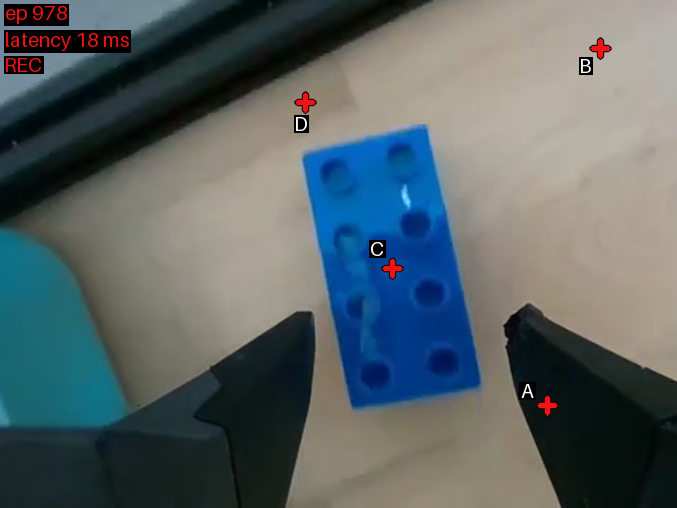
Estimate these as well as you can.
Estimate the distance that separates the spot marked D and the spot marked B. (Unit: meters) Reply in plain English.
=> Around 0.086 m, point to point.
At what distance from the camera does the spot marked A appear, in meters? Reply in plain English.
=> Estimated at 0.083 m.
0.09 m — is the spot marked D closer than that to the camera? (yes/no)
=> No.
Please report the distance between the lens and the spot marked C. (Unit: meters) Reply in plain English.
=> The camera is 0.111 m from the spot marked C.
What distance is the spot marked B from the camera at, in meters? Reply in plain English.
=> It's about 0.124 m away.
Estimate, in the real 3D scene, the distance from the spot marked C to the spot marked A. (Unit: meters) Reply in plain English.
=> I get 0.046 m.
